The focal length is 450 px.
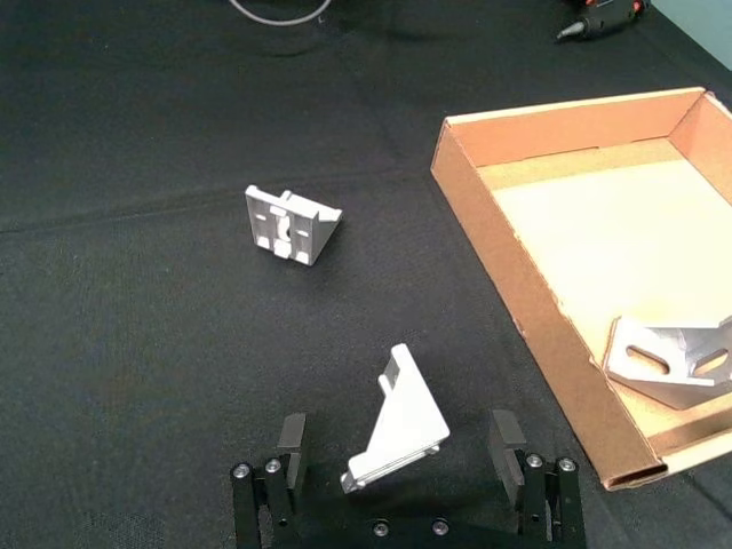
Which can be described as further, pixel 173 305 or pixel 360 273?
pixel 360 273

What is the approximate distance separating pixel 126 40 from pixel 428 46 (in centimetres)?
23.2

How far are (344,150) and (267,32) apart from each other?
142 mm

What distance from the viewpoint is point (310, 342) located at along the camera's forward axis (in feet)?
0.70

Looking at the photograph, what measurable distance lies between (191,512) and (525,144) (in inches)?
10.72

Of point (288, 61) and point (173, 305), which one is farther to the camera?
point (288, 61)

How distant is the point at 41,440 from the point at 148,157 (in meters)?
0.16

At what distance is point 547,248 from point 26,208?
28.8 cm

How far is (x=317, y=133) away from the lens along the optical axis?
0.971 feet

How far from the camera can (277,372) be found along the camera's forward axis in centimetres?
20.5

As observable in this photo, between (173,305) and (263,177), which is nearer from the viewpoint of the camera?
(173,305)

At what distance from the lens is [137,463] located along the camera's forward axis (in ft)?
0.58

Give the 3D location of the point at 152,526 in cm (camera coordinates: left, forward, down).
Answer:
(7.9, 16.7, 9.4)

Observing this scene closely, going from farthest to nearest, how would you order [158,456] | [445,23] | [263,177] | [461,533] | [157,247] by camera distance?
1. [445,23]
2. [263,177]
3. [157,247]
4. [158,456]
5. [461,533]

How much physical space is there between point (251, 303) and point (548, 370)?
0.15 m

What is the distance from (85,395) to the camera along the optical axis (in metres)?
0.19

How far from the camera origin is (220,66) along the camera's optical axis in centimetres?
32.2

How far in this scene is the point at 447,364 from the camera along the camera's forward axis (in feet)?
0.71

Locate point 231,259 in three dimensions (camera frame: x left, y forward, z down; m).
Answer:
(0.070, 0.235, -0.009)

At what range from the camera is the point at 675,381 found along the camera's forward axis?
0.659 ft

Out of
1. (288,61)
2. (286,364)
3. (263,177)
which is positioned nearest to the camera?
(286,364)

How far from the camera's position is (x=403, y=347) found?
181mm

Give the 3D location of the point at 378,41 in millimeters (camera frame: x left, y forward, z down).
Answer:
(-10, 364, -190)
